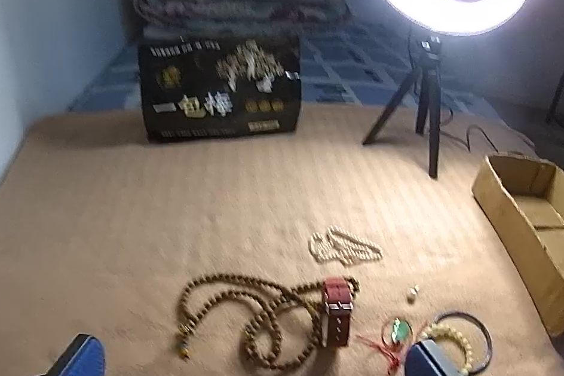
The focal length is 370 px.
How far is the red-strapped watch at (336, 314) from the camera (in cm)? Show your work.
Actual span ≈ 5.5 cm
Edges: (336, 346), (338, 277)
Apparent span = sqrt((338 - 336)^2 + (346 - 277)^2) = 69 px
Depth = focal length * actual span / apparent span = 370 * 5.5 / 69 = 29.5 cm
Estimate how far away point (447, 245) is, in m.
0.385
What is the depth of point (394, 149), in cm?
54.1
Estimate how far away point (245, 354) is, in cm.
29.5
